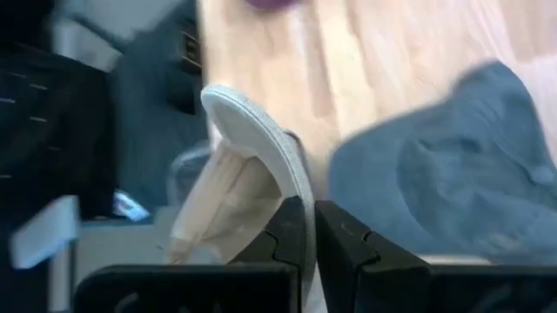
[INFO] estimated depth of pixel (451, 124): 25.3 cm
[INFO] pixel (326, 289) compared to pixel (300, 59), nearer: pixel (326, 289)
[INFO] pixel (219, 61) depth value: 43.4 cm
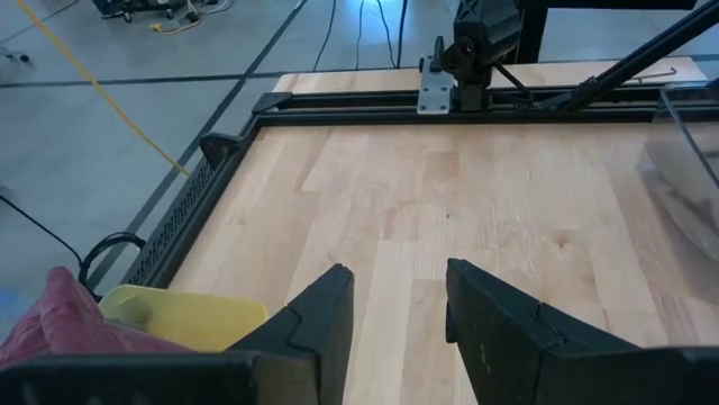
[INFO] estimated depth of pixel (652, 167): 44.1 cm
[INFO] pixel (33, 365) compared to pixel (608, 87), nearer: pixel (33, 365)
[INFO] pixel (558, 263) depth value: 39.4 cm
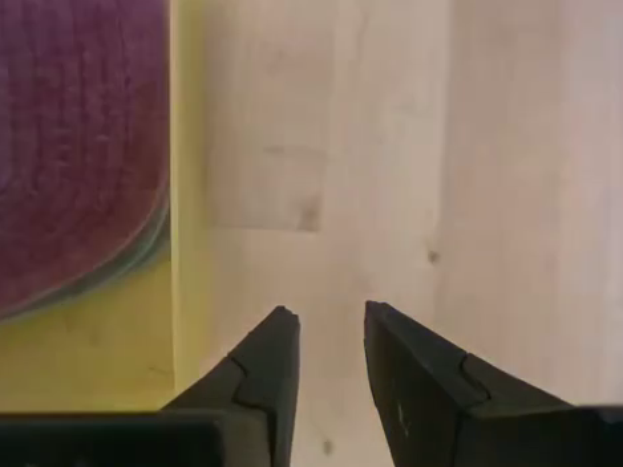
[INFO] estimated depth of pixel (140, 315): 16.6 cm
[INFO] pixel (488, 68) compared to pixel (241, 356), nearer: pixel (241, 356)
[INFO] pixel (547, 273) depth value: 17.5 cm
